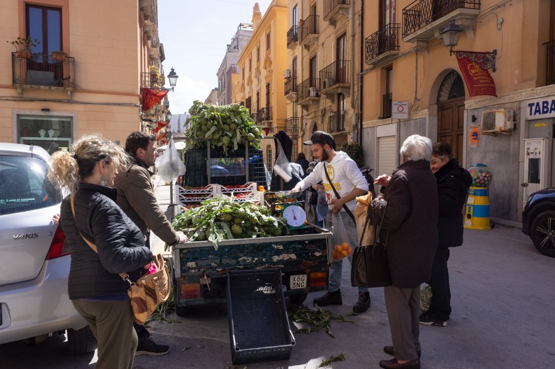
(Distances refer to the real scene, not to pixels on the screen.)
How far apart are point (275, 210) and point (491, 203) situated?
8506mm

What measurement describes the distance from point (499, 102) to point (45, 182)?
1051cm

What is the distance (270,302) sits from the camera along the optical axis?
148 inches

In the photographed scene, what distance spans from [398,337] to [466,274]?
10.7ft

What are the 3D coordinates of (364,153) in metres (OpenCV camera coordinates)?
(3.78, -1.32, 18.08)

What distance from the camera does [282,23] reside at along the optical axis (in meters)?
31.0

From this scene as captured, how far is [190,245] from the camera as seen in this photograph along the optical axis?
3.68m

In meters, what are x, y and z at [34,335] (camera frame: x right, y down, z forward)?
(-1.70, 1.05, 2.92)

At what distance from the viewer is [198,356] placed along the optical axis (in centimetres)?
353

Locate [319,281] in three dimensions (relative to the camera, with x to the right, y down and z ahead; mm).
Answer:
(412, 960, 4125)

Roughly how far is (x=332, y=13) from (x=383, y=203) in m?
18.3

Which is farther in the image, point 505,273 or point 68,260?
point 505,273

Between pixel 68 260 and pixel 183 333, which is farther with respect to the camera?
pixel 183 333

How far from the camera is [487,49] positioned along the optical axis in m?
11.0

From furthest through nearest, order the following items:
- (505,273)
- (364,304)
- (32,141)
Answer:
(32,141)
(505,273)
(364,304)

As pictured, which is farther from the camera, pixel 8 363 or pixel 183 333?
pixel 183 333

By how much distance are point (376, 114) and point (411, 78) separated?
9.08ft

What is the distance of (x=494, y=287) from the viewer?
5.39m

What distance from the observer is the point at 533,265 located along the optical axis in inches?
253

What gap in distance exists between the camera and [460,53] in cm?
1059

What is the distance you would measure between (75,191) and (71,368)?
69.3 inches

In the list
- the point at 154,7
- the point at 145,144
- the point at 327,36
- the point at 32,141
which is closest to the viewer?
the point at 145,144

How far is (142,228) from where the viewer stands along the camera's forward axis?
143 inches
